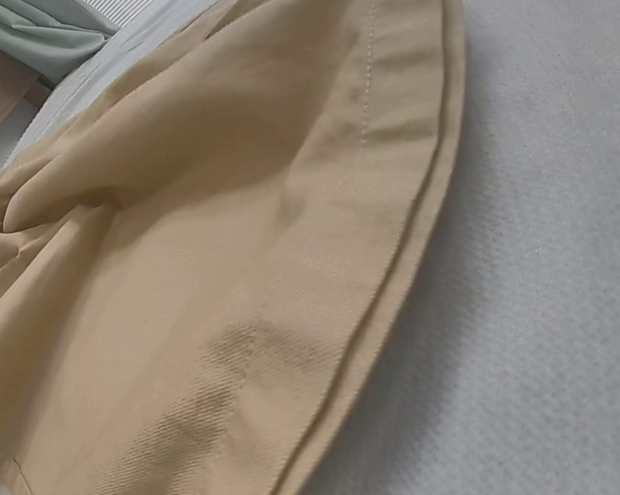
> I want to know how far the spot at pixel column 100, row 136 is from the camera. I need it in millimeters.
Approximately 149 mm.
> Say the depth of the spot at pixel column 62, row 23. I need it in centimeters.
It's 99.4 cm away.
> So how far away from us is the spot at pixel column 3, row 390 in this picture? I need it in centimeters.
11.8 cm from the camera.
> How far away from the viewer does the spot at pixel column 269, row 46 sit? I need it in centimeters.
I'd say 12.5 cm.
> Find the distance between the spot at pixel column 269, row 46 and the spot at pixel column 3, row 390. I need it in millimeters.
About 173 mm.
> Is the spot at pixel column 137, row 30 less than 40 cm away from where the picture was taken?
Nope
